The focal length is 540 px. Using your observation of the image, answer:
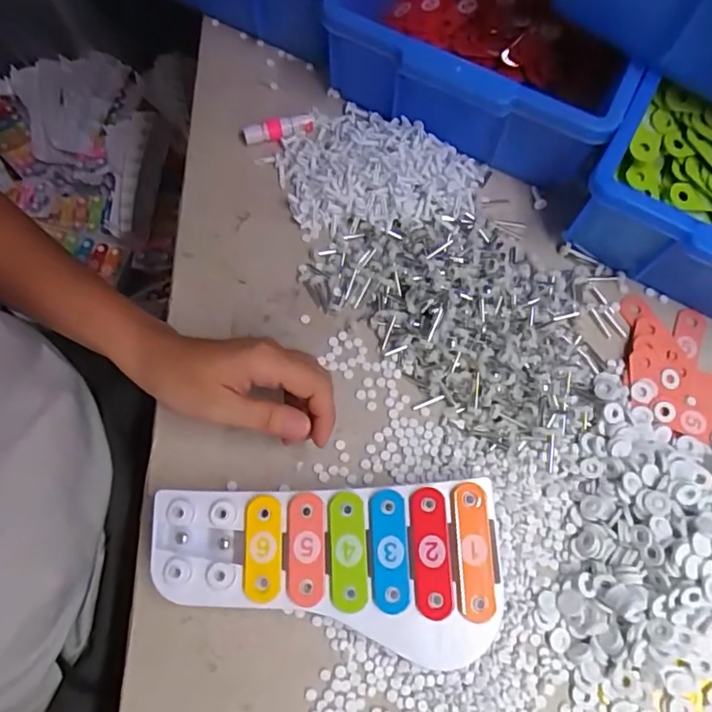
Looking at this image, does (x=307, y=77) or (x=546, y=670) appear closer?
(x=546, y=670)

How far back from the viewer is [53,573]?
14.75 inches

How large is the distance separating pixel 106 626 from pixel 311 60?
521 mm

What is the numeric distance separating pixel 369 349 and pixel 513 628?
22.6cm

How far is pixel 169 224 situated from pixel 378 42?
0.589 metres

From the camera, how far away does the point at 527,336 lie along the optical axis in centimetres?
42.1

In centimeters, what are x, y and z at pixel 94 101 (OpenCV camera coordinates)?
(-44.8, -43.7, 92.9)

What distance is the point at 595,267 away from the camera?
463 mm

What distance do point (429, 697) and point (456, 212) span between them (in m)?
0.371

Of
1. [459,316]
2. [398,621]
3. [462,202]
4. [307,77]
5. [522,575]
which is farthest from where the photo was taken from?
[307,77]

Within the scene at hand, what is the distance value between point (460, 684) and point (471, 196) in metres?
0.379

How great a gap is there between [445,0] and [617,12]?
0.169 metres

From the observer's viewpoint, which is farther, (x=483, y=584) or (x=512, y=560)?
(x=512, y=560)

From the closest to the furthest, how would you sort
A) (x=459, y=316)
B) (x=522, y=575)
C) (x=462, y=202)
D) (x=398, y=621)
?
1. (x=398, y=621)
2. (x=522, y=575)
3. (x=459, y=316)
4. (x=462, y=202)

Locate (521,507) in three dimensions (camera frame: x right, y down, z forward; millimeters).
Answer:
(121, 111, 397)

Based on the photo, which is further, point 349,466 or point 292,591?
point 349,466

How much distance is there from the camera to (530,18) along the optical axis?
51.3cm

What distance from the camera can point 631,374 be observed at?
1.404 ft

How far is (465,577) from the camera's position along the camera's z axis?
1.168ft

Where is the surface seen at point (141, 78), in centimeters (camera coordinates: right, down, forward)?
(-40.2, -52.1, 101.6)

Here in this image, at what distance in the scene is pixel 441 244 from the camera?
0.462 meters

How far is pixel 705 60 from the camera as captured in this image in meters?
0.383

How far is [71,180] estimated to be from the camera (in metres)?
0.968
